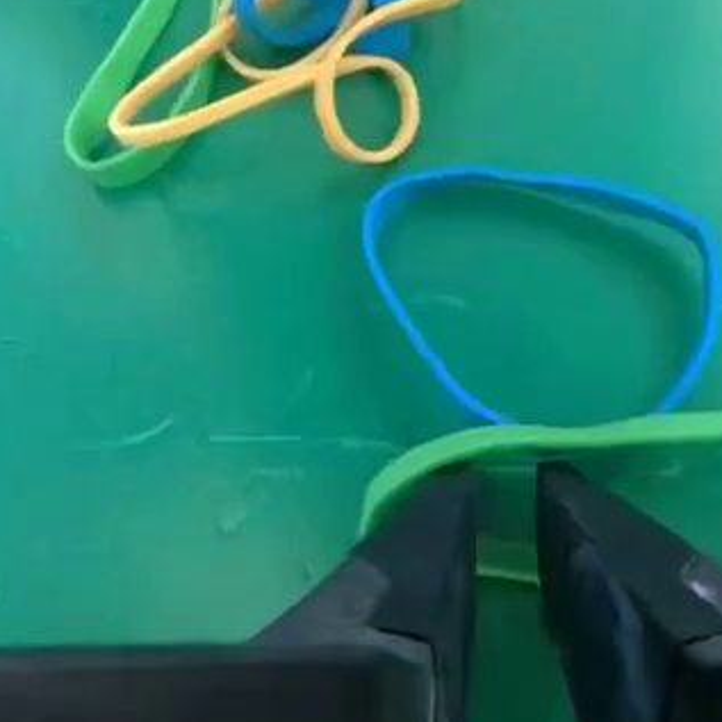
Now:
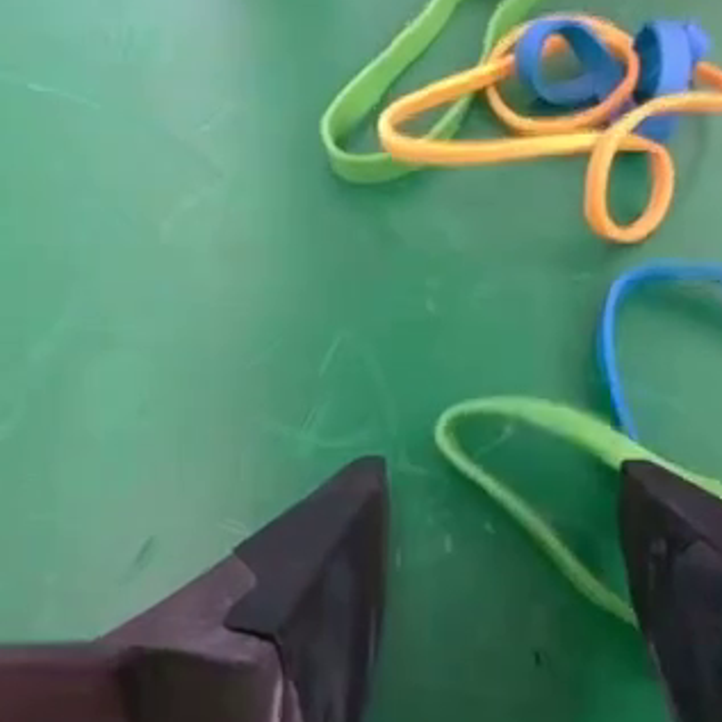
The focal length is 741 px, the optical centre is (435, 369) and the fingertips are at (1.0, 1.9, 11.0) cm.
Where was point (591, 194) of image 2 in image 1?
[326, 128]
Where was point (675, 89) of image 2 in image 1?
out of view
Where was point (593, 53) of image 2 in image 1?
out of view
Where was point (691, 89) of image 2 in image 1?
out of view
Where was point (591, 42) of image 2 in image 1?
out of view
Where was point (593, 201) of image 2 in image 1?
[331, 134]
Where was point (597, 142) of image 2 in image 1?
[318, 73]
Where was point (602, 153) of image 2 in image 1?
[323, 84]
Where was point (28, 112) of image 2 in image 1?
out of view
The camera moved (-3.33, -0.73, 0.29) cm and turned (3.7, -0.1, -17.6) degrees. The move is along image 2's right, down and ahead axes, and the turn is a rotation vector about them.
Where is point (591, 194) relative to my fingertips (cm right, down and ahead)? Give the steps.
Same point in image 1: (326, 128)
Lens distortion: small
Corrected for the turn = (326, 128) rotated by (-3.7, 0.1, 17.6) degrees = (399, 158)
Parallax in x = 399 - 591 = -192 px
Pixels from centre = 399 - 435 = -36 px
Depth = (focal length × move right - pixels from centre × move ahead) / parallax = (741 × (-3.33) - (-36) × 0.29) / (-192) = (-2467.53 - (-10.44)) / (-192) = -2457.09 / (-192) = 12.8 cm
Right of the camera = (x - centre x) × depth / focal length = (591 - 435) × 12.8 / 741 = 2.7 cm
Down from the camera = (y - centre y) × depth / focal length = (194 - 369) × 12.8 / 741 = -3.0 cm
Offset = (right, down, depth) - fingertips = (2.7, -3.0, 12.8) - (1.0, 1.9, 11.0) = (1.7, -4.9, 1.8) cm
Would the fingertips close on that exact spot? no
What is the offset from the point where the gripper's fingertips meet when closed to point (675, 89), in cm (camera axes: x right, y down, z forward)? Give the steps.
Same point in image 1: out of view, so can't triangulate
Depth ≈ 14.3 cm
Right of the camera = (x - centre x) × depth / focal length = (675 - 435) × 14.3 / 741 = 4.6 cm
Down from the camera = (y - centre y) × depth / focal length = (89 - 369) × 14.3 / 741 = -5.4 cm
Offset = (right, down, depth) - fingertips = (4.6, -5.4, 14.3) - (1.0, 1.9, 11.0) = (3.6, -7.3, 3.3) cm
Would the fingertips close on that exact spot? no
